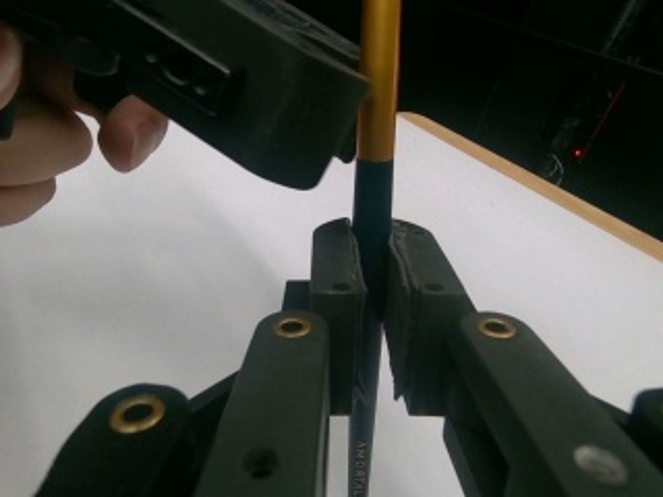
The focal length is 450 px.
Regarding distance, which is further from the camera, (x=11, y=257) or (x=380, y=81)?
(x=11, y=257)

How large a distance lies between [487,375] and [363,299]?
26 millimetres

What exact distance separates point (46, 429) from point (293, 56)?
163mm

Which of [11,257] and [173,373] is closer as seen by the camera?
[173,373]

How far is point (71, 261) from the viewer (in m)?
0.24

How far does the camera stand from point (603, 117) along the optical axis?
1.71 metres

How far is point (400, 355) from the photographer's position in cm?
8.5

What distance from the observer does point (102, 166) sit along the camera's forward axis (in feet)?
1.05

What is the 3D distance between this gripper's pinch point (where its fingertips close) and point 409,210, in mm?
251

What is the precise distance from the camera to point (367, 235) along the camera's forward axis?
0.10m

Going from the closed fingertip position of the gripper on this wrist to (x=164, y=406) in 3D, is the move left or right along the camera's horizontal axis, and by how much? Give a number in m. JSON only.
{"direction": "left", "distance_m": 0.031}

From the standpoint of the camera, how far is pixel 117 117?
0.393 ft

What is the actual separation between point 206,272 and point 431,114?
53.10 inches

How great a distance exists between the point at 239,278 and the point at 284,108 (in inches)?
7.11

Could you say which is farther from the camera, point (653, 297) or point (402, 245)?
point (653, 297)

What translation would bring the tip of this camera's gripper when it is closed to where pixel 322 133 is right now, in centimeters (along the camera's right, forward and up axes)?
(-1.1, -2.9, 3.0)

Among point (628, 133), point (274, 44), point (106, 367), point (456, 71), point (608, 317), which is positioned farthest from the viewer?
point (628, 133)

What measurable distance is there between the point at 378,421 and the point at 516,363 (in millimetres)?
142

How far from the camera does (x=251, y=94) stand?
0.263 feet

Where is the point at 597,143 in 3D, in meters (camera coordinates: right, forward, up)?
(1.028, 1.724, 0.404)

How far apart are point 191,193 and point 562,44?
3.542 feet

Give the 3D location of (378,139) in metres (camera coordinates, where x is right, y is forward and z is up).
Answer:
(0.009, 0.089, 0.022)

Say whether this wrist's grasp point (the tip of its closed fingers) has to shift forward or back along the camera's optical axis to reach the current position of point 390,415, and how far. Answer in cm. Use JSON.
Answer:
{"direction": "forward", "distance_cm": 8.4}

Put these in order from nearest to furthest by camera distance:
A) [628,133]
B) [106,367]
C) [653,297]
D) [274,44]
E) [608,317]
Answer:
[274,44] < [106,367] < [608,317] < [653,297] < [628,133]

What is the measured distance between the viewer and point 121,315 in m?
0.21

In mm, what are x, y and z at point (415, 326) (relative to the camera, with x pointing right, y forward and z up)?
(15, 80, -14)

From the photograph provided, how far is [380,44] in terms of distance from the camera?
0.280 ft
